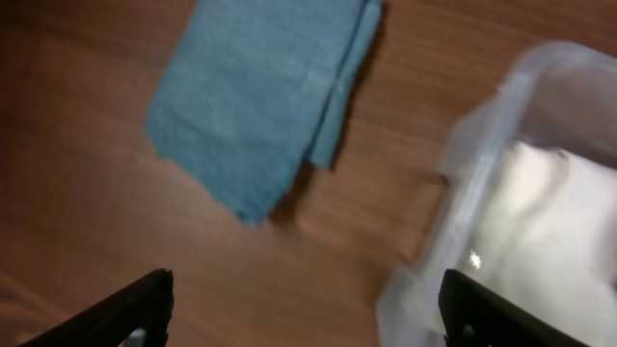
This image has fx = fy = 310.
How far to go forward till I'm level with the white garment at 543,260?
12.2 centimeters
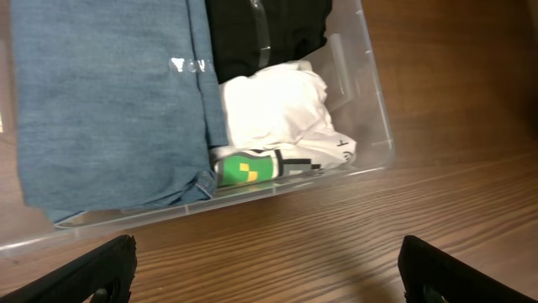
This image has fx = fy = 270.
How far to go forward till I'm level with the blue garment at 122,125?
15.2 centimeters
